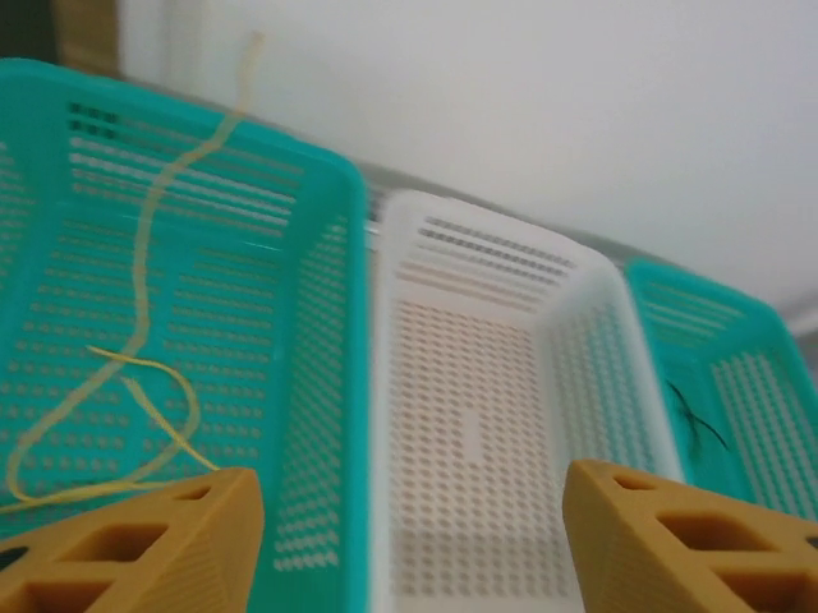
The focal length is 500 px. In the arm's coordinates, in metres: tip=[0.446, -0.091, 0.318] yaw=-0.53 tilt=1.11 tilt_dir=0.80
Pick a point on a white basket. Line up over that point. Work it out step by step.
White basket: pixel (473, 436)
Going straight down, the gripper lands at: (204, 593)
Error right in the image ≈ 0.203 m
Error up in the image ≈ 0.132 m
Image right, in the arm's axes = (cos(yaw), sin(yaw)) = (cos(-0.53), sin(-0.53)) = (0.863, -0.506)
Image up, in the arm's axes = (-sin(yaw), cos(yaw)) = (0.506, 0.863)
Move = error right × image right + error up × image up = 0.203 × (0.863, -0.506) + 0.132 × (0.506, 0.863) = (0.242, 0.011) m
Target = tip + move = (0.446, -0.091) + (0.242, 0.011) = (0.688, -0.080) m
Distance to move = √(0.242² + 0.011²) = 0.242 m
Lined up before moving (within 0.02 m)? 0.242 ≥ 0.02, so no
